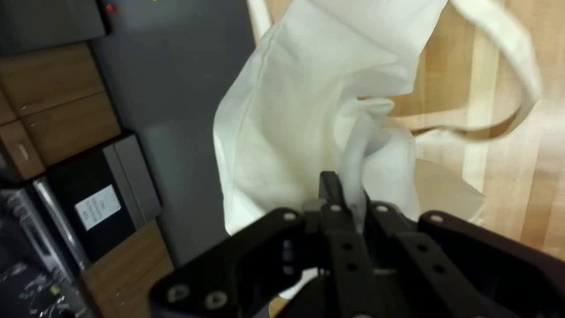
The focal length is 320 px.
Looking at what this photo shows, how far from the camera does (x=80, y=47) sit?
226.5cm

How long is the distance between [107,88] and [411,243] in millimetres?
2837

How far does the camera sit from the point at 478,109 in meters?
0.420

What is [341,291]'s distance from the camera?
7.5 cm

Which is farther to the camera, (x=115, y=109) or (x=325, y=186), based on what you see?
(x=115, y=109)

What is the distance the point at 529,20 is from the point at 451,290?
402mm

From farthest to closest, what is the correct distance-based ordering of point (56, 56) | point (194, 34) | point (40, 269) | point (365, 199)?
1. point (40, 269)
2. point (56, 56)
3. point (194, 34)
4. point (365, 199)

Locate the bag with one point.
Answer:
(287, 119)

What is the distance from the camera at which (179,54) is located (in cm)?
206.8

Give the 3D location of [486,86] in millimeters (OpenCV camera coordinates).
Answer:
(253, -90, 404)

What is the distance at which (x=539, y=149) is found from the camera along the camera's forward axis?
1.341ft

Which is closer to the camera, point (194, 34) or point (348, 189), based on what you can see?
point (348, 189)

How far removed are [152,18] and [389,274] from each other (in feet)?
7.547

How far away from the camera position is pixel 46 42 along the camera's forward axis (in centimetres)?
191.3

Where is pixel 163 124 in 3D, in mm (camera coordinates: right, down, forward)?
(-919, -265, 2489)

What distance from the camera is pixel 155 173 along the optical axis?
2884mm

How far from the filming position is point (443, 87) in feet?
1.404

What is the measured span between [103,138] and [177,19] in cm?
116.7
